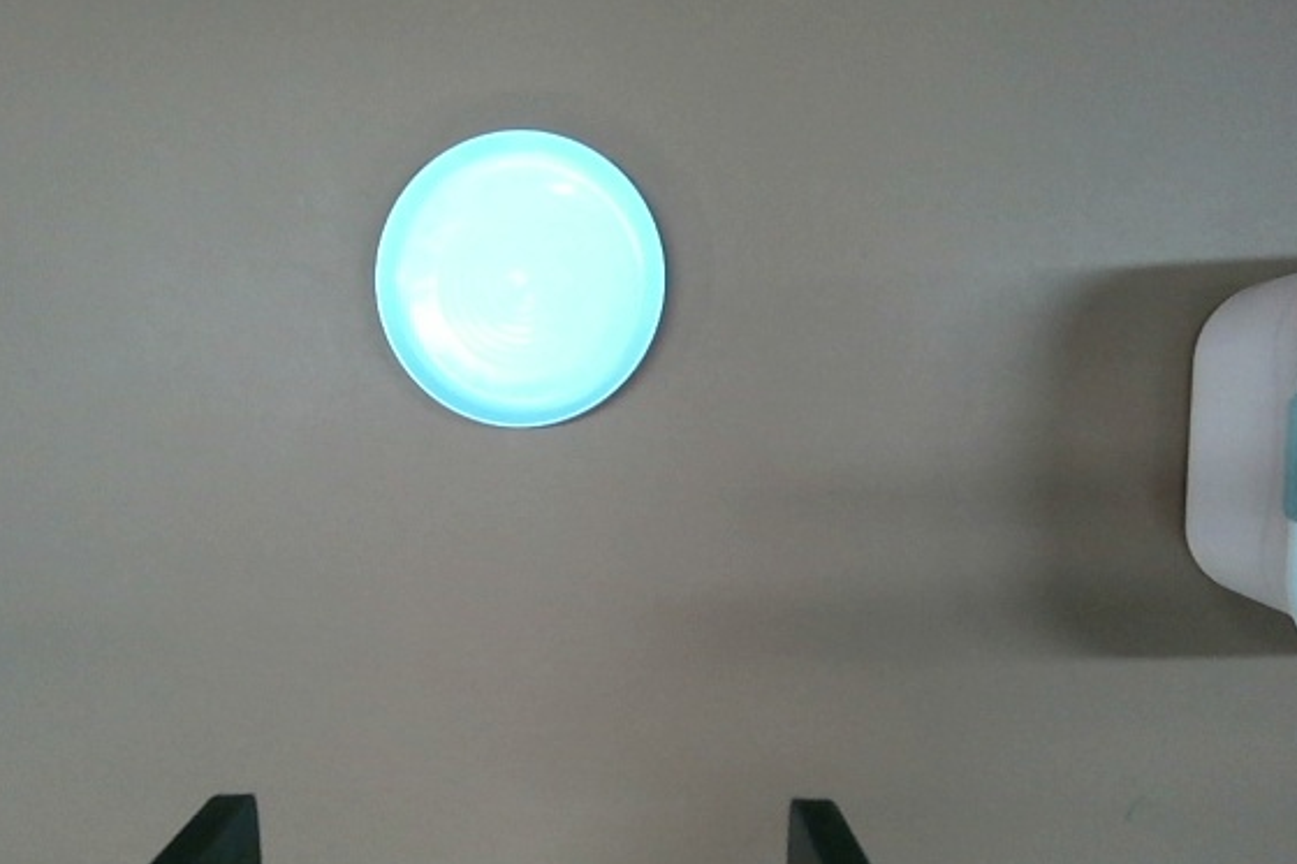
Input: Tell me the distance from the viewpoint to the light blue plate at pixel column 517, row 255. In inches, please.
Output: Around 22.9 in
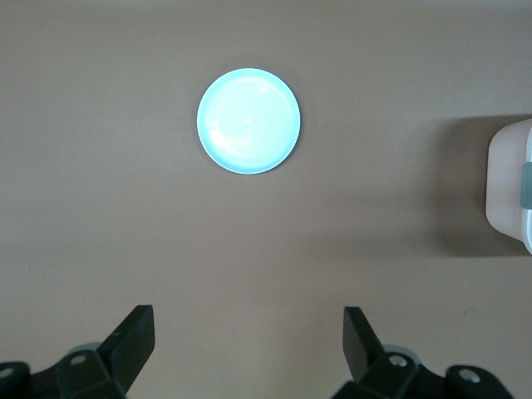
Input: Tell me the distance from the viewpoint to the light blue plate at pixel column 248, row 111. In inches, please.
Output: Around 23.1 in
